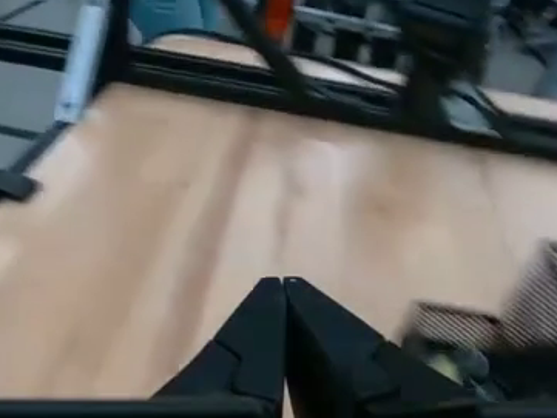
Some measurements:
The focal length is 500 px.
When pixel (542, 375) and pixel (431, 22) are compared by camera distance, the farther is pixel (431, 22).
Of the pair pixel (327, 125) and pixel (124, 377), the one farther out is pixel (327, 125).
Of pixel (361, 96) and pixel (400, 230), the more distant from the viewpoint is pixel (361, 96).
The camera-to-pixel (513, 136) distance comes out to 57cm.
